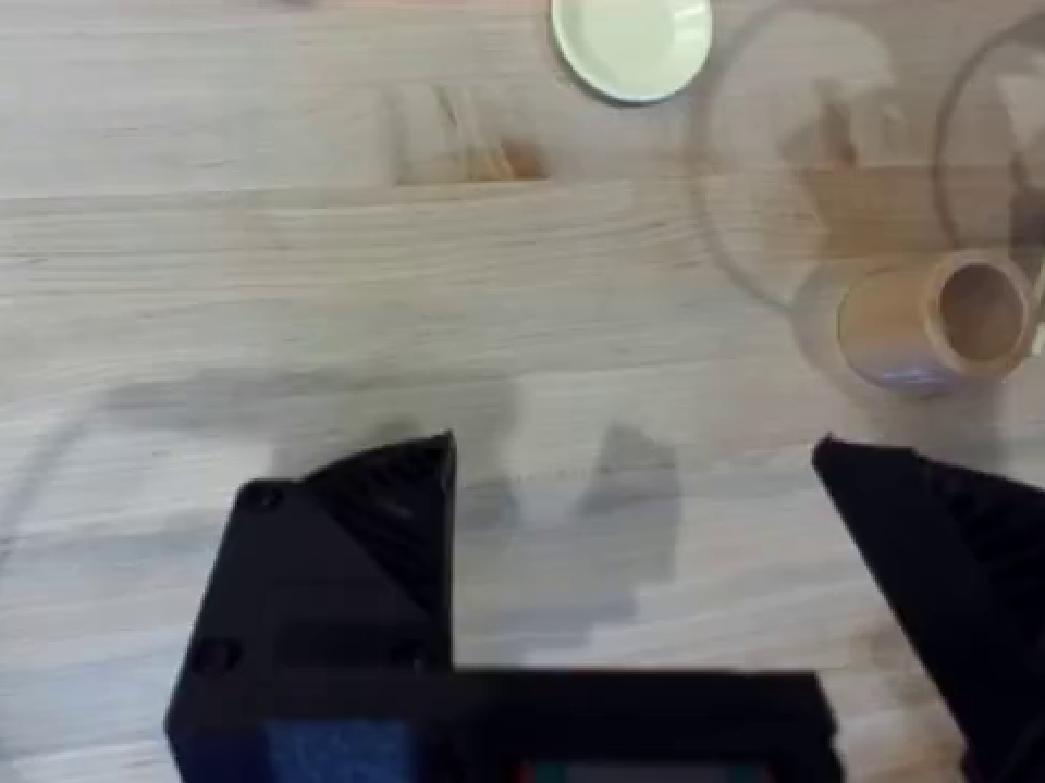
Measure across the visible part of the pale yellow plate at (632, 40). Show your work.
Real size ≈ 7.4 cm
Opposite edges: (558, 52), (708, 52)
Size in the image = 708 - 558 = 150 px
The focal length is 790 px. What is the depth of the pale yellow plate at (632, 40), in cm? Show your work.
Distance from the camera = focal length * real size / size in the image = 790 * 7.4 / 150 = 39.0 cm
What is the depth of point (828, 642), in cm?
39.3
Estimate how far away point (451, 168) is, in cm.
36.4
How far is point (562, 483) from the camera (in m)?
0.370
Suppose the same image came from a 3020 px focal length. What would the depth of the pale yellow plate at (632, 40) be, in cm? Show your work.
Distance from the camera = focal length * real size / size in the image = 3020 * 7.4 / 150 = 149.0 cm
